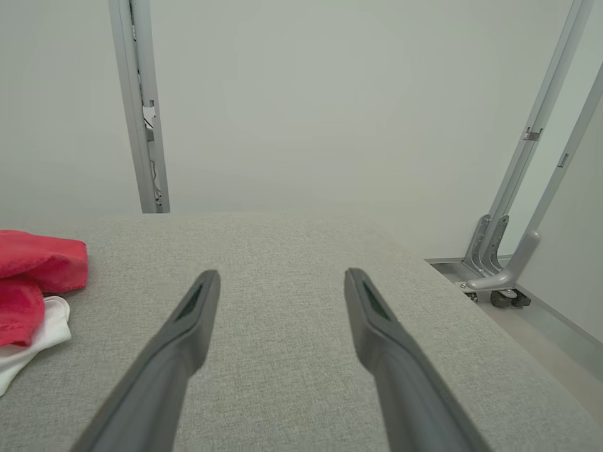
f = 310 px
depth offset pixel (x=429, y=53) relative to pixel (x=356, y=402) = 55.1 centimetres
pixel (x=337, y=360) z-depth = 25.0 centimetres
lens-to-pixel (x=329, y=346) distance = 26.0 centimetres
pixel (x=271, y=332) distance to camera = 26.3 centimetres
pixel (x=424, y=333) observed depth = 29.6 centimetres
